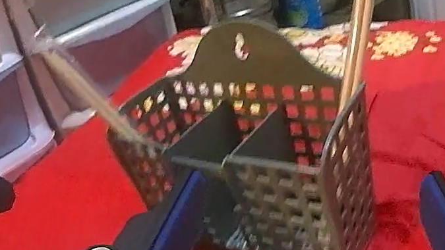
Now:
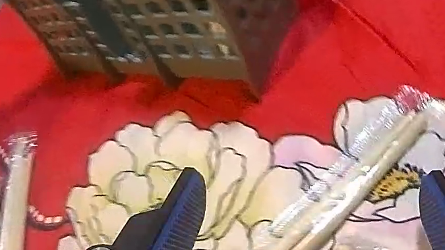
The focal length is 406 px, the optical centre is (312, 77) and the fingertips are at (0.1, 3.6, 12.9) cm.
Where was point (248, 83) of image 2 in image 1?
out of view
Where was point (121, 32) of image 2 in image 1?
[240, 231]
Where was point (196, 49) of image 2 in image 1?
out of view
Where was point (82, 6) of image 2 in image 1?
[210, 204]
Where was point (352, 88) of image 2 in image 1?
out of view
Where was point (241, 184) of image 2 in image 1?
out of view
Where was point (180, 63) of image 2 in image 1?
out of view
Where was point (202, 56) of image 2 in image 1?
out of view
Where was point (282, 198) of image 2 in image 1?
out of view
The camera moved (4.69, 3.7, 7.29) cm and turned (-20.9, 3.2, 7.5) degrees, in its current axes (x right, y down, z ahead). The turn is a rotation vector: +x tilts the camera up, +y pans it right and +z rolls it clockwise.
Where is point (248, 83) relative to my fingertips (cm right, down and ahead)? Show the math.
Same point in image 1: out of view, so can't triangulate
Depth ~ 19.3 cm
Right of the camera = (x - centre x) * depth / focal length = (248 - 312) * 19.3 / 406 = -3.0 cm
Down from the camera = (y - centre y) * depth / focal length = (83 - 77) * 19.3 / 406 = 0.3 cm
Offset = (right, down, depth) - fingertips = (-3.0, 0.3, 19.3) - (0.1, 3.6, 12.9) = (-3.1, -3.3, 6.4) cm
If I closed now, would that point be between the fingertips? no
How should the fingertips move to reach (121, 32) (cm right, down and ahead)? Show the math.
Same point in image 1: (240, 231)
Lens distortion: too large to triangulate
Depth ~ 20.5 cm
Right of the camera ~ -10.5 cm
Down from the camera ~ -2.5 cm
Offset = (right, down, depth) - fingertips = (-10.5, -2.5, 20.5) - (0.1, 3.6, 12.9) = (-10.6, -6.1, 7.6) cm
If I closed now, would that point be between the fingertips? no
